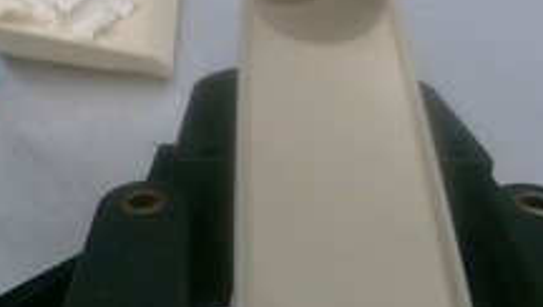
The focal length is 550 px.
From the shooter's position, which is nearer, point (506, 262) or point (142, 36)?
point (506, 262)

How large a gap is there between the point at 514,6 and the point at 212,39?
19.0 centimetres

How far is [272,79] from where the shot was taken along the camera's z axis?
0.298 ft

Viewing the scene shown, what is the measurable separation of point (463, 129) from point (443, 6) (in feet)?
0.86

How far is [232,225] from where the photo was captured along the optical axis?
0.263 ft

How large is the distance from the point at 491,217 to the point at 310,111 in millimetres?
30

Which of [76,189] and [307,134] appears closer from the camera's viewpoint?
[307,134]

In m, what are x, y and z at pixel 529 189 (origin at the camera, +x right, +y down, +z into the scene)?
(0.035, 0.005, 0.075)

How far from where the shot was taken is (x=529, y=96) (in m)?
0.28

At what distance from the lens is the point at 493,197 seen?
7.4cm

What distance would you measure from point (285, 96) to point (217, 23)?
21.8cm

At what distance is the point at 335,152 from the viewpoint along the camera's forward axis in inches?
3.24

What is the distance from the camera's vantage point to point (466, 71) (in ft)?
0.95

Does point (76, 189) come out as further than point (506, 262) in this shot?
Yes

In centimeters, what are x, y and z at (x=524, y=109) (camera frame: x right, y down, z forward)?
(12.9, -2.3, 27.8)

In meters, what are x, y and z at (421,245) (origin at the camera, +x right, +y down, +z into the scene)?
(0.020, 0.012, 0.073)

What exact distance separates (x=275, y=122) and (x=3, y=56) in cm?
22.7

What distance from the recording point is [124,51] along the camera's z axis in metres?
0.25

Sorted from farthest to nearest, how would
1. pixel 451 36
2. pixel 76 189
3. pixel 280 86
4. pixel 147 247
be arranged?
pixel 451 36, pixel 76 189, pixel 280 86, pixel 147 247

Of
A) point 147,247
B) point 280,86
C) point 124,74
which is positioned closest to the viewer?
point 147,247

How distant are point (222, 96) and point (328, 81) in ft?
0.06

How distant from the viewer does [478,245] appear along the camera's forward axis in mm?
75

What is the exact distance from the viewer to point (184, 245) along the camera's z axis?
6.5 centimetres
